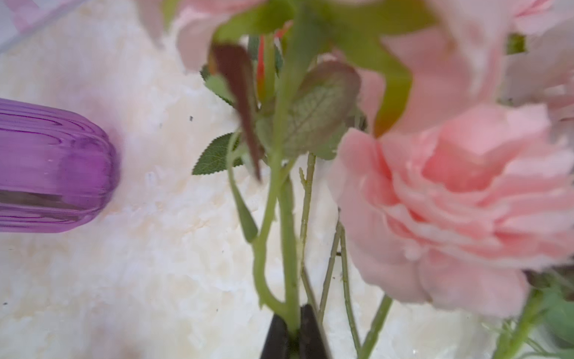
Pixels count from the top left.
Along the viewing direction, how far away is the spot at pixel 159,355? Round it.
Roughly 22 centimeters.
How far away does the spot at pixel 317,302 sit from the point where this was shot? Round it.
Roughly 19 centimeters.
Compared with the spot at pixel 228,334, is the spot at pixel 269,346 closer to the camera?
Yes.
